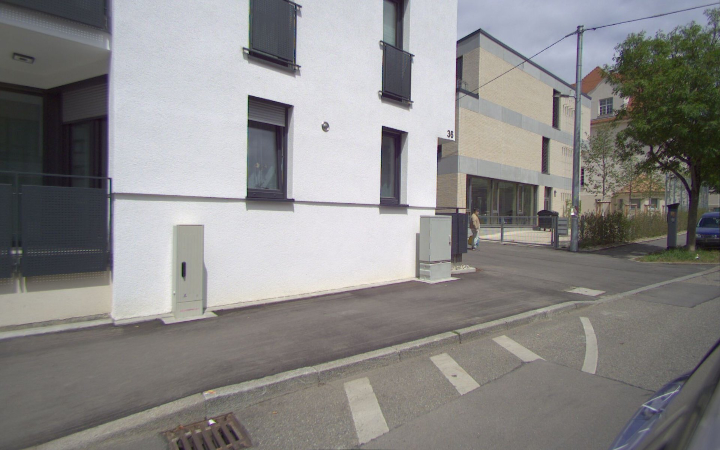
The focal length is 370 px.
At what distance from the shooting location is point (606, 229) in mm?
16387

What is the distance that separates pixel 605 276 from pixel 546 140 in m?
21.7

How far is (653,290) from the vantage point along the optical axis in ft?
25.4

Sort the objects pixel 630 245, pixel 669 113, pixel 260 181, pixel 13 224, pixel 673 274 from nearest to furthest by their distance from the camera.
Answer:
pixel 13 224, pixel 260 181, pixel 673 274, pixel 669 113, pixel 630 245

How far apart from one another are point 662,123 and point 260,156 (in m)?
13.1

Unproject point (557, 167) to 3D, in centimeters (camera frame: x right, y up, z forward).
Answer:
(1560, 398, 2874)

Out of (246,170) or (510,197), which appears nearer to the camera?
(246,170)

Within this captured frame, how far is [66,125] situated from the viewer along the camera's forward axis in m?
5.89

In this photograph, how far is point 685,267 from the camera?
1074cm

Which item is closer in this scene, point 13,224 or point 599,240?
point 13,224

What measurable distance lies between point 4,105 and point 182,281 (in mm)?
4129

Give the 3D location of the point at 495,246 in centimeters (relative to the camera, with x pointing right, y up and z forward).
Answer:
(616, -108, 1630)

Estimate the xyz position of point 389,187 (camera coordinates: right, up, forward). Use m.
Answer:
(0.77, 0.73, 8.48)

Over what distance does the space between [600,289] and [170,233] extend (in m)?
8.18

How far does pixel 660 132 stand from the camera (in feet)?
40.8

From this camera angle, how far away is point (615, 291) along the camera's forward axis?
297 inches

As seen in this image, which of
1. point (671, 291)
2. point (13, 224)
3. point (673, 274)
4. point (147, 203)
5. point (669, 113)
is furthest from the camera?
point (669, 113)

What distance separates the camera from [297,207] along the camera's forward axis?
643 centimetres

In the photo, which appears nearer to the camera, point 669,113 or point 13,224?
point 13,224

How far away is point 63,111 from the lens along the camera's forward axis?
19.2 ft

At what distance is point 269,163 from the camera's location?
6471mm

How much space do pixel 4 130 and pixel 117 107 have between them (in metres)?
2.69

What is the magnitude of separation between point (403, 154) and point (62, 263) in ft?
20.6
